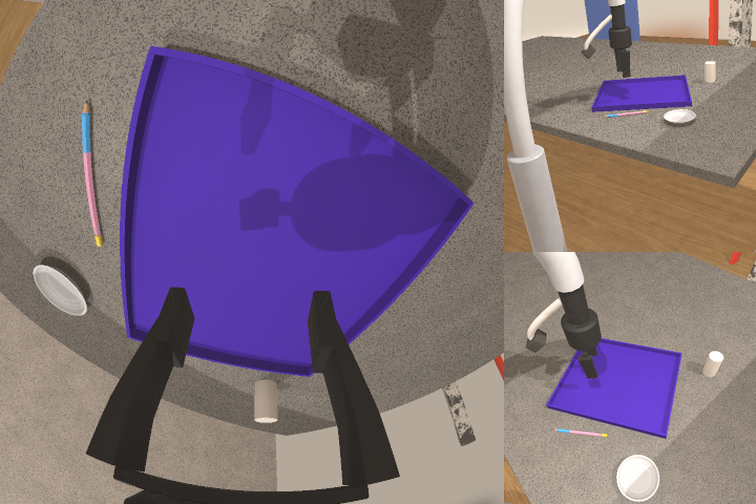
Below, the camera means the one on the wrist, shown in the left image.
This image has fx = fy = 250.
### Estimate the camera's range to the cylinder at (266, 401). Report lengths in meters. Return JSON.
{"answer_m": 0.343}

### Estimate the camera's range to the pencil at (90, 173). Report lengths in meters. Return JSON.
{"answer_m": 0.163}

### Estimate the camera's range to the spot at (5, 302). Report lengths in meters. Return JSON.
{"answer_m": 0.333}

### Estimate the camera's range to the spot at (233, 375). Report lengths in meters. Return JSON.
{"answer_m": 0.370}

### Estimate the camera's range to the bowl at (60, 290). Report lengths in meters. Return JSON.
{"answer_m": 0.259}

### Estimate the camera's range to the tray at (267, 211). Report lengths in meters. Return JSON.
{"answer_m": 0.183}

